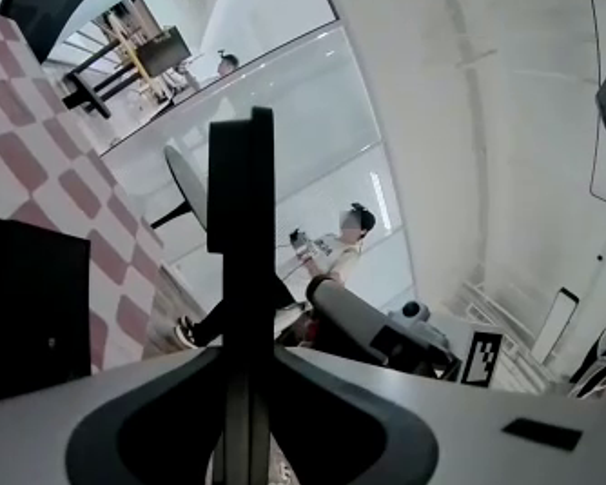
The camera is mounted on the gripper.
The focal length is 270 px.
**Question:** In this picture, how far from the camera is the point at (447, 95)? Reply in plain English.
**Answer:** The distance between the lens and the point at (447, 95) is 2387 millimetres.

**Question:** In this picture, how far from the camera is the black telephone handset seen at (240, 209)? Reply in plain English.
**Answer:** The distance between the lens and the black telephone handset seen at (240, 209) is 93 millimetres.

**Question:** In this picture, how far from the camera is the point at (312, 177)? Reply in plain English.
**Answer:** The distance between the lens and the point at (312, 177) is 2456 millimetres.

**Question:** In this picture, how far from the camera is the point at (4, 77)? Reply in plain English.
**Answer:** The distance between the lens and the point at (4, 77) is 209 millimetres.

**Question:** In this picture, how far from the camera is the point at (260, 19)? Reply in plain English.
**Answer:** The distance between the lens and the point at (260, 19) is 2450 millimetres.

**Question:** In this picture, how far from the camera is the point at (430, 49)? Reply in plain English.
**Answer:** The distance between the lens and the point at (430, 49) is 2111 millimetres.

